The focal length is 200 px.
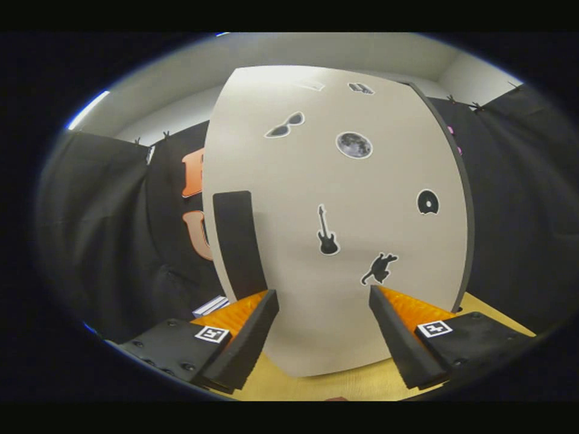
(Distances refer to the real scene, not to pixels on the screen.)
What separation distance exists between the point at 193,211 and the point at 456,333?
1.03 metres

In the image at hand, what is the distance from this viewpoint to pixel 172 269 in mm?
948

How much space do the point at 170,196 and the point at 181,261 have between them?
41.3 cm

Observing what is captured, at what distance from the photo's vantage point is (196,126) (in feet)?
3.23

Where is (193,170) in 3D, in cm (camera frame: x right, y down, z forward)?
(-50.4, -27.4, 92.1)

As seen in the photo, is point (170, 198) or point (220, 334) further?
point (170, 198)

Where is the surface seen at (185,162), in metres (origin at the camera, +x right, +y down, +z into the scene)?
(-0.586, -0.344, 0.950)

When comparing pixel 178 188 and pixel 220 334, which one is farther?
pixel 178 188

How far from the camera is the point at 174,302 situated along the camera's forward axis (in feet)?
2.86

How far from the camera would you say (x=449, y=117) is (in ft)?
2.10

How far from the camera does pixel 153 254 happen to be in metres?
0.95

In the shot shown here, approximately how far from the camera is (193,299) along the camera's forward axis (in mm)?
898

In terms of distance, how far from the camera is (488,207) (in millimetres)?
572

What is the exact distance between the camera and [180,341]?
6.2cm

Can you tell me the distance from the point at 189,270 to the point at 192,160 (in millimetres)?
660

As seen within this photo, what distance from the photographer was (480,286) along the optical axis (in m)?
0.57

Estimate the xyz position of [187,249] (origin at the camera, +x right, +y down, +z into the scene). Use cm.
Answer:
(-54.1, 18.3, 92.5)

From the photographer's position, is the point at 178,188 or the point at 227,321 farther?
the point at 178,188

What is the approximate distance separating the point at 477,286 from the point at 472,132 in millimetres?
937

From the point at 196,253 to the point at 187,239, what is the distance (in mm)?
94

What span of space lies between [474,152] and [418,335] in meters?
1.09
